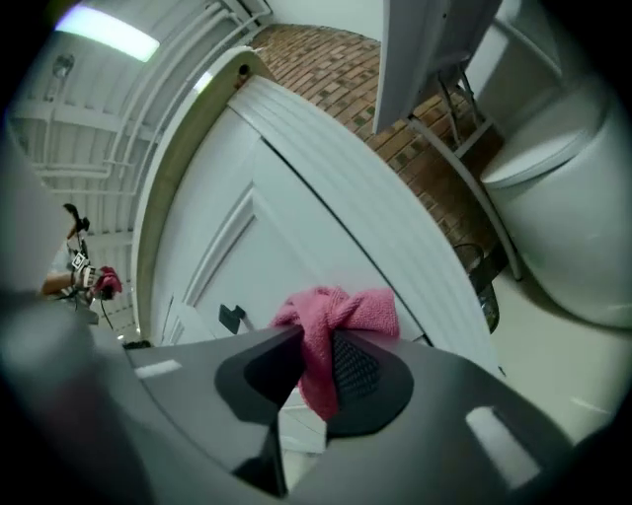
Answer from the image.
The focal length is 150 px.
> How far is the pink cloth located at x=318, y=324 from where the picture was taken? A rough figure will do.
9 cm
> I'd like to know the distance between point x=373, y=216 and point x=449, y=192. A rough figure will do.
63 cm
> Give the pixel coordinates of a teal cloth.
I can't find the teal cloth in this picture.
